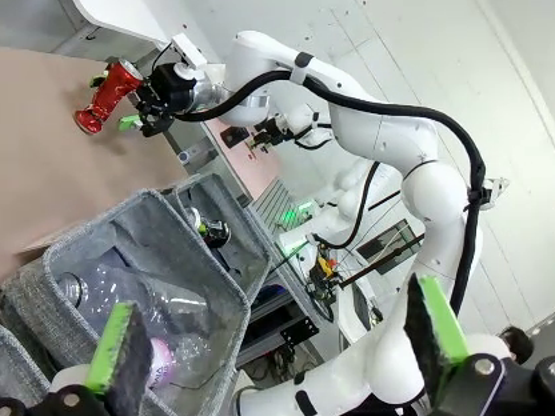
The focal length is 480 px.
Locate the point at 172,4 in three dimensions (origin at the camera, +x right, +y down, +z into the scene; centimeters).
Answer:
(-60.0, -117.1, 257.6)

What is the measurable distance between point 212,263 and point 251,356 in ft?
5.282

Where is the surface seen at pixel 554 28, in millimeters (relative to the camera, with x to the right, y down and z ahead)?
(1734, -1074, 2513)

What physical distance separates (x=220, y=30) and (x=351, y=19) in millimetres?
1037

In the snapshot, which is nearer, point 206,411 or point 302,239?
point 206,411

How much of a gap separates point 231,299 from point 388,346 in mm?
331

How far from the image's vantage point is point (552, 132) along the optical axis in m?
3.300

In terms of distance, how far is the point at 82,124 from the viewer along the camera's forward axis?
717mm

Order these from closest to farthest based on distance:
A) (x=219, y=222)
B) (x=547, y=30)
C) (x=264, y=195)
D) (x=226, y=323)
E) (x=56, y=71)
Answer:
1. (x=226, y=323)
2. (x=56, y=71)
3. (x=219, y=222)
4. (x=264, y=195)
5. (x=547, y=30)

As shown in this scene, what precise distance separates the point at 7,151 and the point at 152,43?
3.433 feet

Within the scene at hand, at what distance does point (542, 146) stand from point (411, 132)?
3.283 meters

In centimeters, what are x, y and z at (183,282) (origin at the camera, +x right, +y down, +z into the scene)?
(-13.0, 10.4, 65.9)

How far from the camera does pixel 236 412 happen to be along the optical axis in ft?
2.995

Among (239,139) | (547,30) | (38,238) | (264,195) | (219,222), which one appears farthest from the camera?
(547,30)

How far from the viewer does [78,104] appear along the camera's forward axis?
2.448ft

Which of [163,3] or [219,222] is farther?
[163,3]

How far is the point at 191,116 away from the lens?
86.4 cm

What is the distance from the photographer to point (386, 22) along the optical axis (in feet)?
11.266

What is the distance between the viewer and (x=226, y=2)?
11.786ft

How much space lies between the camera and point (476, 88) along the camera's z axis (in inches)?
134.30

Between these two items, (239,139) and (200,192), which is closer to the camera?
(200,192)

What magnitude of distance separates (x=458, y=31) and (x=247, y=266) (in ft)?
10.233

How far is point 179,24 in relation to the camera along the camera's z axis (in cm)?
244.2
